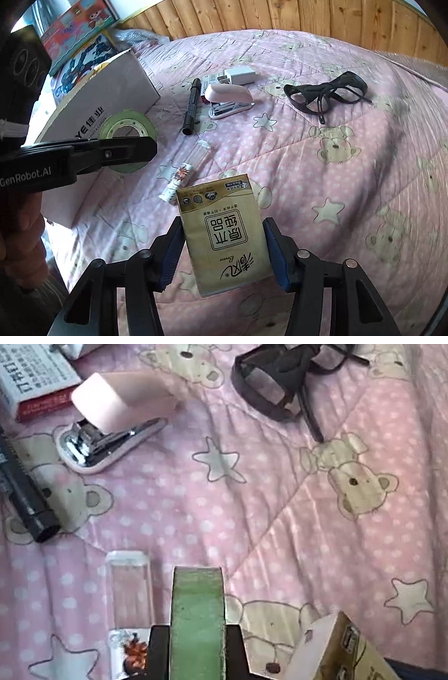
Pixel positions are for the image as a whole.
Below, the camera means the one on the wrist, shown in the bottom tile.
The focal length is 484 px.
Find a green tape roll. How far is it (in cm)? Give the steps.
Pixel: (196, 622)
Edges: (168, 671), (225, 672)
Apparent size = sqrt((225 - 168)^2 + (672 - 671)^2) = 57 px
Physical size: about 1.0 cm
Depth = focal length * physical size / apparent size = 484 * 1.0 / 57 = 8.5 cm
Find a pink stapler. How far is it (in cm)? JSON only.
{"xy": [111, 423], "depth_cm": 19.5}
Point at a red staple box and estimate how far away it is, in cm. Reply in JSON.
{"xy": [17, 364], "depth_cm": 21.5}
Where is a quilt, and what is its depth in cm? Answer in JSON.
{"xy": [353, 481], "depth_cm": 27.4}
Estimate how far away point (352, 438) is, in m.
0.295
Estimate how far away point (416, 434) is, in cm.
29.3
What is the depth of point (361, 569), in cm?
24.3
